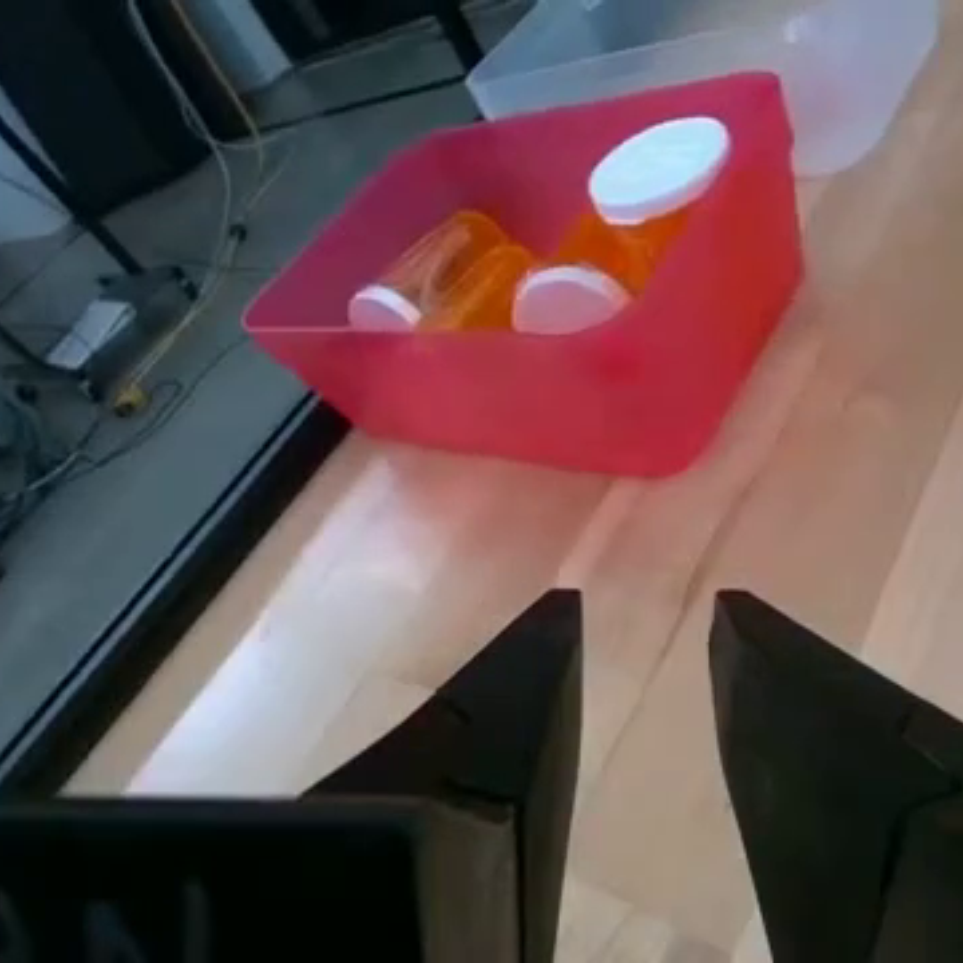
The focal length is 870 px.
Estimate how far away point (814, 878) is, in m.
0.075
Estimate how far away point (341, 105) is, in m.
3.927
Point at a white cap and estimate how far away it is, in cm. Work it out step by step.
Location: (656, 172)
Edge pixels: (595, 202), (729, 135)
Span in the image = sqrt((729 - 595)**2 + (202 - 135)**2) = 150 px
Physical span ~ 4.2 cm
Depth = focal length * physical span / span in the image = 870 * 4.2 / 150 = 24.4 cm
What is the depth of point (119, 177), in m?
3.647
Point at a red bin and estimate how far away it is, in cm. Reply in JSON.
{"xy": [603, 399], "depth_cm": 23.7}
